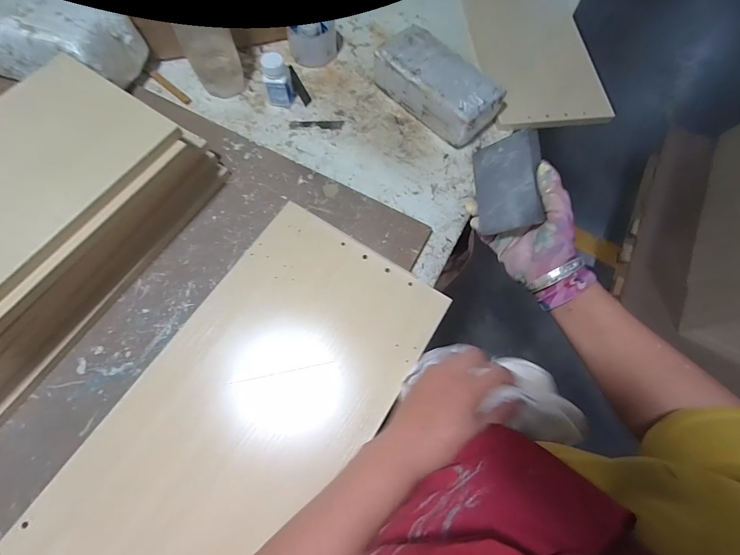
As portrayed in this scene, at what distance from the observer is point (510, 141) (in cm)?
36.4

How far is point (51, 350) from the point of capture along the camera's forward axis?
40.5cm

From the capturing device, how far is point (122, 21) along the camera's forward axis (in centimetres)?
51.9

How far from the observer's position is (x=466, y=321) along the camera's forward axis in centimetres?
142.8

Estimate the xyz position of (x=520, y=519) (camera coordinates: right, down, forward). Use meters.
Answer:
(0.081, 0.130, 0.181)

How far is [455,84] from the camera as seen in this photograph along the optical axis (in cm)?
52.1

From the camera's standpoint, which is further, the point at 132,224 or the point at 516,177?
the point at 132,224

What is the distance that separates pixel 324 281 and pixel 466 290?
111.2cm

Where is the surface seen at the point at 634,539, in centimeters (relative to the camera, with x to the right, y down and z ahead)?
(11.9, 11.8, 15.2)

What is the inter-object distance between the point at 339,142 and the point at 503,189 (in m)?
0.304

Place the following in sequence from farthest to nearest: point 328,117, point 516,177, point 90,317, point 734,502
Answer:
point 328,117 > point 90,317 > point 516,177 > point 734,502

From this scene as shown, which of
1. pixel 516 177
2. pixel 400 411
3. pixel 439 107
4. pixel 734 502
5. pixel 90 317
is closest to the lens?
pixel 734 502

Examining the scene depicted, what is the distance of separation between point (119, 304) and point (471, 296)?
48.01 inches

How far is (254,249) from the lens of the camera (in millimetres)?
423

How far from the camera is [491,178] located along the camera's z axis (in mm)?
384

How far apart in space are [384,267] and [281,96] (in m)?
0.366

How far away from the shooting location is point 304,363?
370 millimetres

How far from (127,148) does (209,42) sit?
0.206 metres

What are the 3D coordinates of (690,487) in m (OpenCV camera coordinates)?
(0.167, 0.110, 0.176)

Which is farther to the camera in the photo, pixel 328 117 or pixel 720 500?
pixel 328 117

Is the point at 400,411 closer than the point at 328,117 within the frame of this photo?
Yes

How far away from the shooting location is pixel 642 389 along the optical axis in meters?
0.308

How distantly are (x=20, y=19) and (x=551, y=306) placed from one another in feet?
2.600
